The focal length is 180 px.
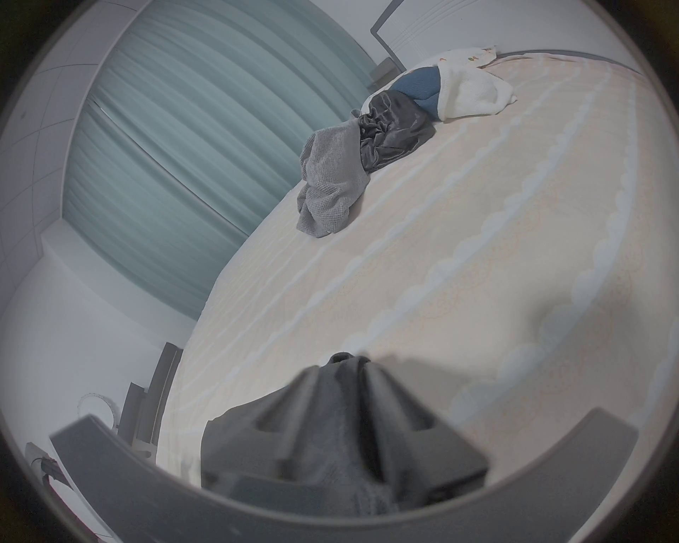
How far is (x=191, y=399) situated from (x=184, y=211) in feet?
5.171

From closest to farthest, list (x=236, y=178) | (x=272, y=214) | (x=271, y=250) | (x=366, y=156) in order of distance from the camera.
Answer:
(x=366, y=156) → (x=271, y=250) → (x=272, y=214) → (x=236, y=178)

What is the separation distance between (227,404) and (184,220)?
1.746 m

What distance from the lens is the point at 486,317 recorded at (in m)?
0.085

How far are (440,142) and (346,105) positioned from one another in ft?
4.379

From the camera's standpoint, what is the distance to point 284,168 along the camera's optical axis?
1.237 metres

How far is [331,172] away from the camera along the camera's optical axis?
257mm

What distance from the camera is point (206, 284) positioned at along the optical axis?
5.684 ft

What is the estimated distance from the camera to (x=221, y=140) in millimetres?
1010

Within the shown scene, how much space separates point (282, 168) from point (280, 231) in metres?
0.984

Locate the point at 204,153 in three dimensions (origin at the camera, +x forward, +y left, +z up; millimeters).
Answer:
(1032, 1011, 890)

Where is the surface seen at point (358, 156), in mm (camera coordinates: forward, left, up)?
(298, -34, 209)

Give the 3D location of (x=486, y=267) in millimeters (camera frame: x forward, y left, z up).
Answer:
(99, -95, 3)

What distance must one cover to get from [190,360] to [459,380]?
2.794ft

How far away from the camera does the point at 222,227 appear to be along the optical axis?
1.409 meters

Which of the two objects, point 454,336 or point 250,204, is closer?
point 454,336

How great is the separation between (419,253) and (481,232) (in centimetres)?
5.1

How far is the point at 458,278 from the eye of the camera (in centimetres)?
11.0

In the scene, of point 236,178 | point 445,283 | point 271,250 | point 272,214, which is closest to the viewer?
point 445,283

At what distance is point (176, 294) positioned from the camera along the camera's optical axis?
1.750 m

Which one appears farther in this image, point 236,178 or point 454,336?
point 236,178

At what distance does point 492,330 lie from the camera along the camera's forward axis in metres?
0.079

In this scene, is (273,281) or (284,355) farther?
(273,281)
